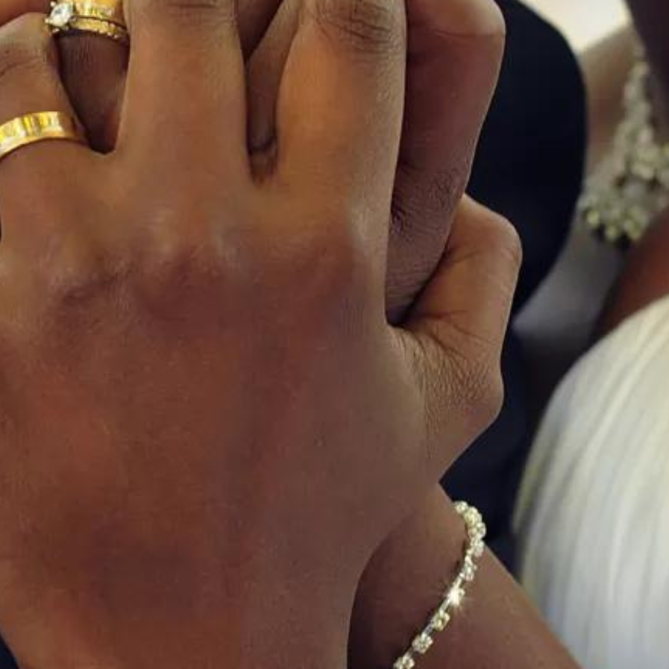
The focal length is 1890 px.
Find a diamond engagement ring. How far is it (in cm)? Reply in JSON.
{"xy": [89, 15], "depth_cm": 41.0}
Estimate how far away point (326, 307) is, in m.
0.380
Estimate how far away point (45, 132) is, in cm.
38.6
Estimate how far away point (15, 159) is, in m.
0.383
